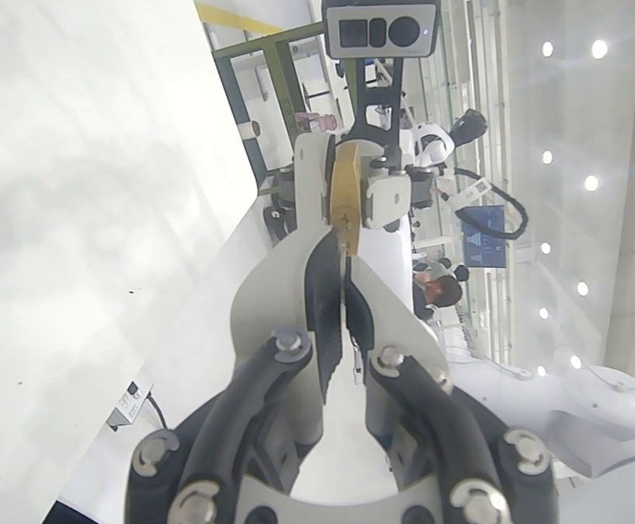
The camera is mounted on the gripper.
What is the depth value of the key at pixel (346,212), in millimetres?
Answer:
153 mm
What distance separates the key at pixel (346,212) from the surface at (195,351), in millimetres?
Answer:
1484 mm
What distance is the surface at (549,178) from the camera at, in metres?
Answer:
4.574 m
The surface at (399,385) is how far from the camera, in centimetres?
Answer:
8.6 cm
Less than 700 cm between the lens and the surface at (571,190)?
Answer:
yep
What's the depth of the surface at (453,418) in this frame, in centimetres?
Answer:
7.6 cm
